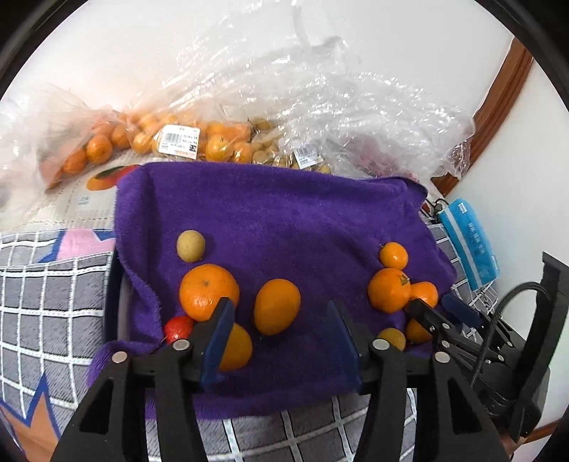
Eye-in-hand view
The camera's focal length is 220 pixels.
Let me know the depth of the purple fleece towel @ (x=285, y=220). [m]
0.220 metres
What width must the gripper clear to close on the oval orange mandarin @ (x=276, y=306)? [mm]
32 millimetres
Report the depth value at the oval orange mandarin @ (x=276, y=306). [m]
0.143 metres
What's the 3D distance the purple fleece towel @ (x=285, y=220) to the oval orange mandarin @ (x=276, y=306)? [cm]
10.1 centimetres
